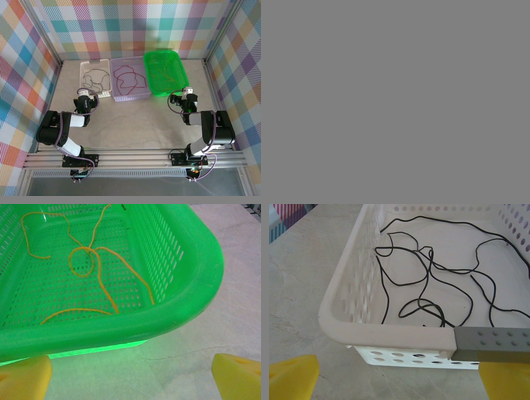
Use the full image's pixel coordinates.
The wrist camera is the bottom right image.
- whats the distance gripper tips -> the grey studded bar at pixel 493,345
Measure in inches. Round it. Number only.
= 2
